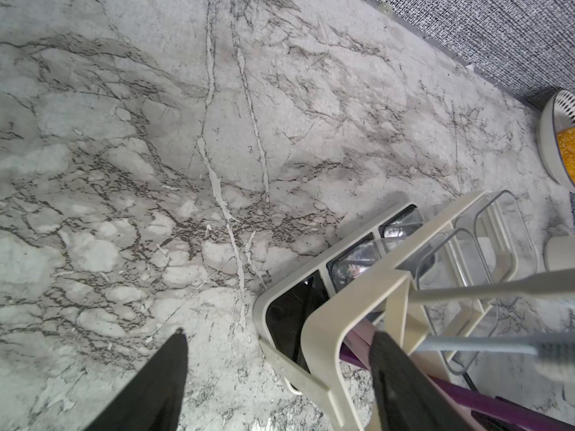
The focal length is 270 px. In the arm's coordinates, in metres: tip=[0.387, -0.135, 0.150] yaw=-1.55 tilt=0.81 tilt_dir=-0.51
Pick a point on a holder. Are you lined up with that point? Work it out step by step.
Holder: pixel (317, 348)
Going straight down, the gripper lands at: (192, 293)
Error right in the image ≈ 0.046 m
Error up in the image ≈ -0.018 m
Image right, in the arm's axes = (cos(yaw), sin(yaw)) = (cos(-1.55), sin(-1.55)) = (0.021, -1.000)
Image up, in the arm's axes = (-sin(yaw), cos(yaw)) = (1.000, 0.021)
Move = error right * image right + error up * image up = 0.046 * (0.021, -1.000) + (-0.018) * (1.000, 0.021) = (-0.017, -0.046) m
Goal = tip + move = (0.387, -0.135) + (-0.017, -0.046) = (0.370, -0.181) m
Length of the move = sqrt((-0.017)^2 + (-0.046)^2) = 0.049 m
Lined up (within 0.02 m)? 0.049 >= 0.02, so no
